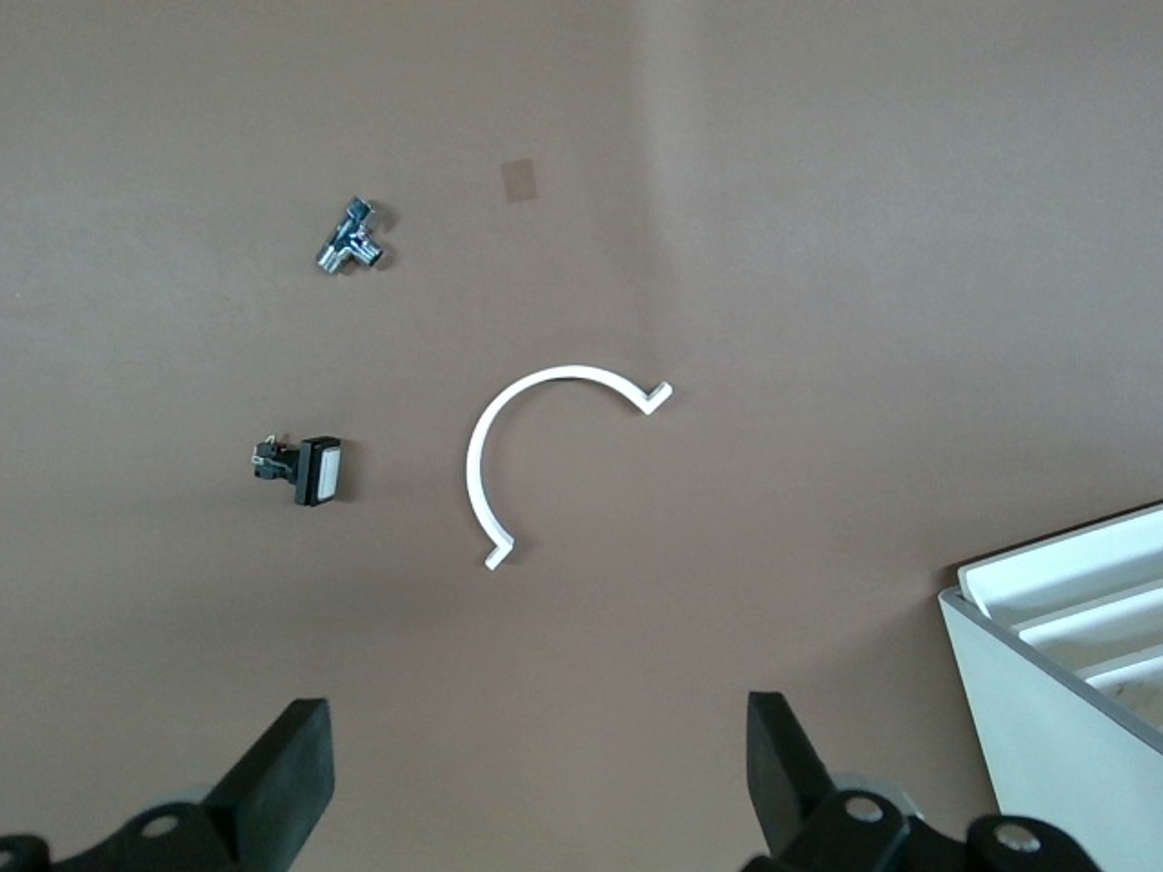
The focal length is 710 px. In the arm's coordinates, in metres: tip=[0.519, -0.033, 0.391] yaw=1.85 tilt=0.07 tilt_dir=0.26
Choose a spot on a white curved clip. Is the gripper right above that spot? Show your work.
White curved clip: pixel (647, 400)
Going straight down, the gripper lands at: (574, 441)
Offset right in the picture ≈ 0.057 m
Offset up in the picture ≈ 0.032 m
Picture right, in the arm's axes = (cos(yaw), sin(yaw)) = (cos(1.85), sin(1.85)) = (-0.276, 0.961)
Picture up, in the arm's axes = (-sin(yaw), cos(yaw)) = (-0.961, -0.276)
Move = offset right × picture right + offset up × picture up = 0.057 × (-0.276, 0.961) + 0.032 × (-0.961, -0.276) = (-0.046, 0.046) m
New position = tip + move = (0.519, -0.033) + (-0.046, 0.046) = (0.473, 0.013) m
Distance to move = √((-0.046)² + 0.046²) = 0.065 m
Lined up (within 0.02 m)? 0.065 ≥ 0.02, so no
